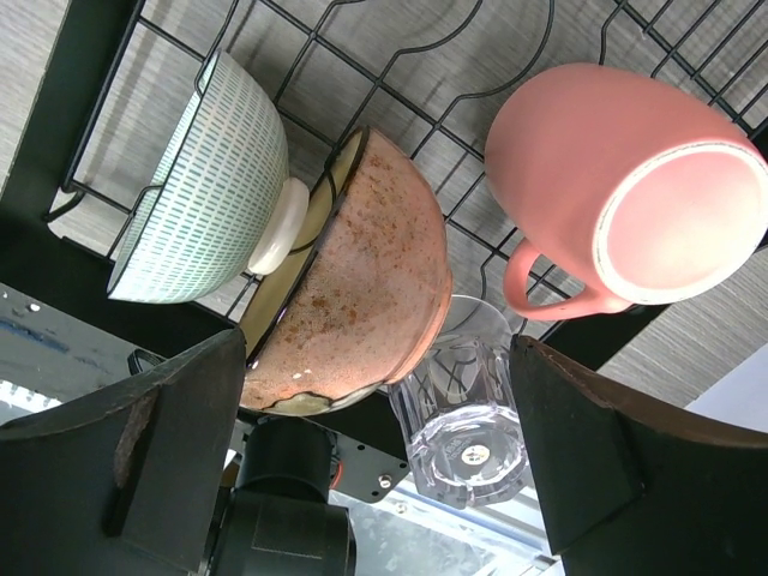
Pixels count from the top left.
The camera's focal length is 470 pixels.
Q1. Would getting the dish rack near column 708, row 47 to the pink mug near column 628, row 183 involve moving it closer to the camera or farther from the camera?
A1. closer

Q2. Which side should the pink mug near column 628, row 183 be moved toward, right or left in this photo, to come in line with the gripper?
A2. left

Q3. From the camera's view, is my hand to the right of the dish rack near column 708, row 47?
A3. no

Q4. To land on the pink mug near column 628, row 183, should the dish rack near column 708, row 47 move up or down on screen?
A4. down

